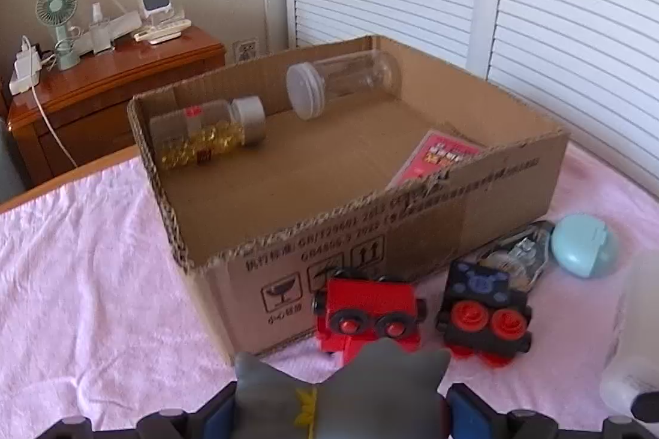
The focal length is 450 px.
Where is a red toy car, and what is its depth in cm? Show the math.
Position in the image: (358, 310)
Endpoints: (313, 308), (418, 332)
Span in the image = √((418 - 313)² + (332 - 308)²) = 108 px
Real span ≈ 5.0 cm
Distance from the camera = focal length × real span / span in the image = 450 × 5.0 / 108 = 20.8 cm
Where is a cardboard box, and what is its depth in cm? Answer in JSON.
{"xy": [238, 224], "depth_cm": 29.5}
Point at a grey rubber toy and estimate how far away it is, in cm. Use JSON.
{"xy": [378, 416], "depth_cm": 12.5}
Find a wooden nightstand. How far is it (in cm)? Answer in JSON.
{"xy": [85, 99], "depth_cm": 70.8}
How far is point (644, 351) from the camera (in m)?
0.165
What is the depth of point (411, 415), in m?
0.125
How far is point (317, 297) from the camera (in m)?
0.210
